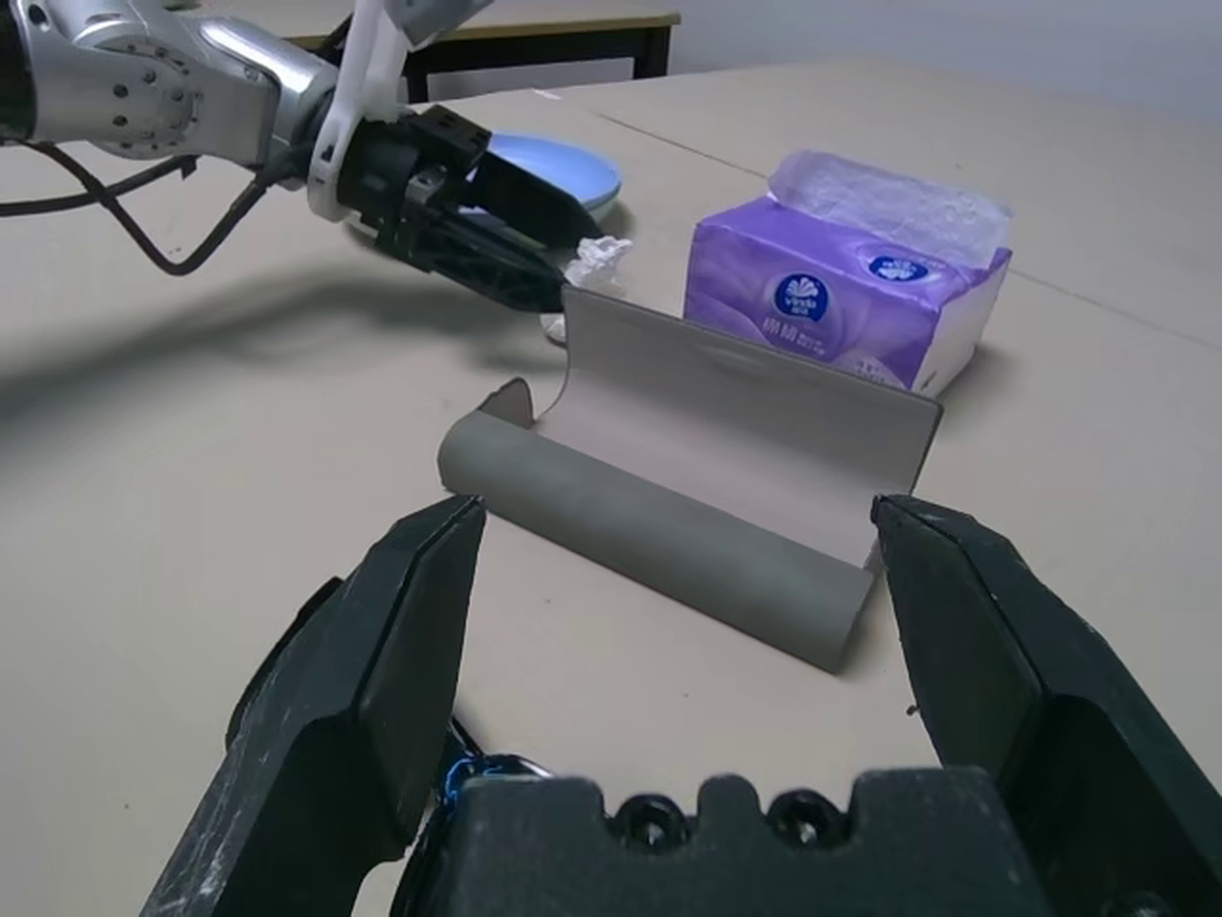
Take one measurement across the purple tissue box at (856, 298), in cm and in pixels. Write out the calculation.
Physical size: about 13.8 cm
Opposite edges: (690, 263), (984, 325)
Apparent size = sqrt((984 - 690)^2 + (325 - 263)^2) = 300 px
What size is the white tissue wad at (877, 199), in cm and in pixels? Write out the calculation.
Physical size: about 10.6 cm
Opposite edges: (780, 167), (1005, 241)
Apparent size = sqrt((1005 - 780)^2 + (241 - 167)^2) = 237 px
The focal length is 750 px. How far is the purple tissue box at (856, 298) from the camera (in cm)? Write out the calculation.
Distance from the camera = focal length * physical size / apparent size = 750 * 13.8 / 300 = 34.5 cm
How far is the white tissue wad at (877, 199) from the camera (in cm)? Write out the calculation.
Distance from the camera = focal length * physical size / apparent size = 750 * 10.6 / 237 = 33.5 cm
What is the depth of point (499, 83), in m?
1.531
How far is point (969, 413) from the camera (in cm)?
34.5
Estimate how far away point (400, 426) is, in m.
0.311
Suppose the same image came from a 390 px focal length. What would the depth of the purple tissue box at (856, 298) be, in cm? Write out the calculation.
Distance from the camera = focal length * physical size / apparent size = 390 * 13.8 / 300 = 17.9 cm
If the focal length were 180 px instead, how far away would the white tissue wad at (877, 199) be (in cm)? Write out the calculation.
Distance from the camera = focal length * physical size / apparent size = 180 * 10.6 / 237 = 8.1 cm
